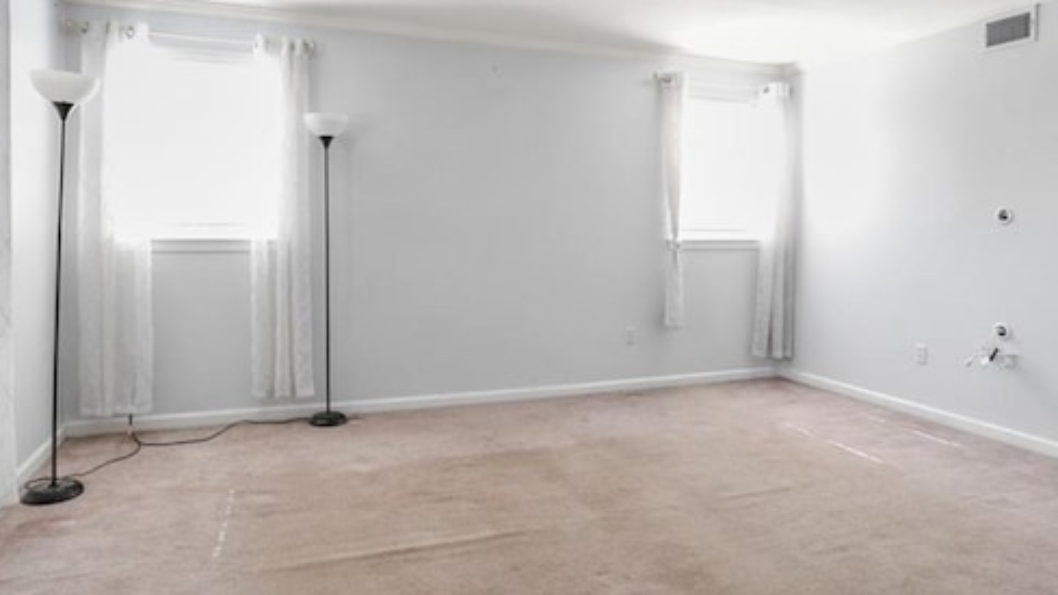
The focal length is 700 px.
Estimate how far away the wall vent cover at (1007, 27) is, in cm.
394.7
